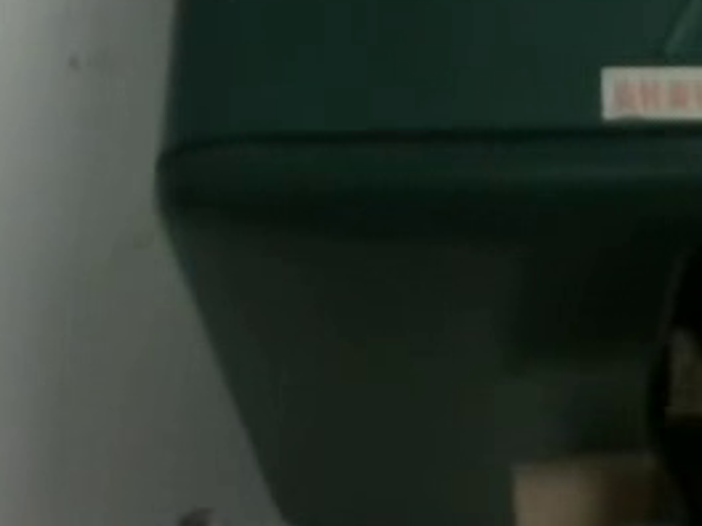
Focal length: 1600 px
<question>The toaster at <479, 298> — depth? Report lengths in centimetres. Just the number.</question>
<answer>19.3</answer>
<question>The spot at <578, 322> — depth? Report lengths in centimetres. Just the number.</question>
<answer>19.9</answer>
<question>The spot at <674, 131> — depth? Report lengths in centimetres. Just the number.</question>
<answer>17.0</answer>
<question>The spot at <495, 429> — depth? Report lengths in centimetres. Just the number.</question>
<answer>24.2</answer>
